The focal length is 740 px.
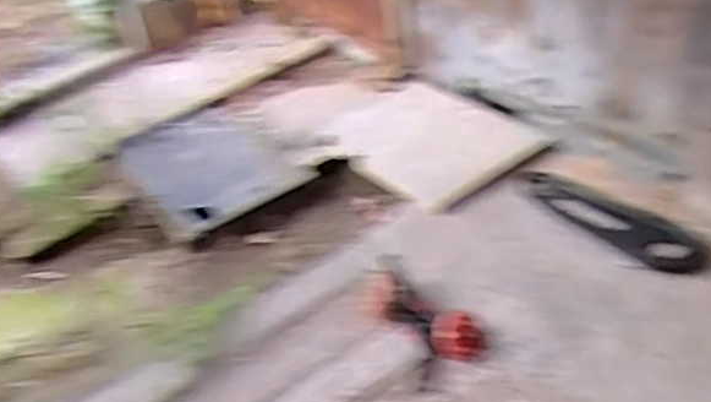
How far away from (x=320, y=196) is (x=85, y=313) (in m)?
0.748

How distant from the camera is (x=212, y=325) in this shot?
1882mm

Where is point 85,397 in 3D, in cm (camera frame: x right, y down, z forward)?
(-61.0, 44.3, 166.8)

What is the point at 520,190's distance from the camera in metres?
1.951

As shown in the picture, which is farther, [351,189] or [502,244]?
[351,189]

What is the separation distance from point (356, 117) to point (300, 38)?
694mm

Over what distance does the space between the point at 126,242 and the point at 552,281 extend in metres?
1.263

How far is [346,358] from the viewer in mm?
1669

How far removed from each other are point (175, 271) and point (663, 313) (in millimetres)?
1278

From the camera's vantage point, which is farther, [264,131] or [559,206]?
[264,131]

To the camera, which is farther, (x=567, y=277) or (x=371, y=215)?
(x=371, y=215)

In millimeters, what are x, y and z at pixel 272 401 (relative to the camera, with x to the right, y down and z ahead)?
(-182, 438, 1621)

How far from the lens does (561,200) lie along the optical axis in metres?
1.906

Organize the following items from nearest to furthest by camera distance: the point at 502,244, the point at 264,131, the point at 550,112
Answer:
the point at 502,244, the point at 550,112, the point at 264,131

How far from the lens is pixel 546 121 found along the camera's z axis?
6.727ft

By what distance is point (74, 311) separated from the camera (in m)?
2.088

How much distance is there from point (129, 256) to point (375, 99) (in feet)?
3.028

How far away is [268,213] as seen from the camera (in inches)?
87.42

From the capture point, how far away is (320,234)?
214.0 centimetres

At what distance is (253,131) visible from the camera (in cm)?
243.0

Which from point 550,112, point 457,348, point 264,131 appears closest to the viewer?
point 457,348

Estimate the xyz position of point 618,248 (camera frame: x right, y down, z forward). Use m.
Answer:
(0.629, 0.113, 1.778)

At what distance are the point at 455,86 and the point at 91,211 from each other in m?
1.203
